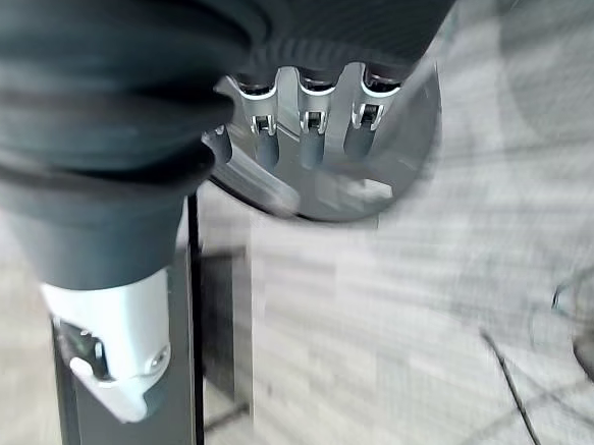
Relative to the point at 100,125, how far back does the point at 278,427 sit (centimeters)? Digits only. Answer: 98.4
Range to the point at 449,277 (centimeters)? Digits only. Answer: 64.8
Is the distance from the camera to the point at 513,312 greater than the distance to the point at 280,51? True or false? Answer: True.
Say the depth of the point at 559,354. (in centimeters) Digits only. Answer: 50.9
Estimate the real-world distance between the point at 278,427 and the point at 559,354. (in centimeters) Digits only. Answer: 85.1
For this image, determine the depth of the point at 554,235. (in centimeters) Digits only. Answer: 52.4
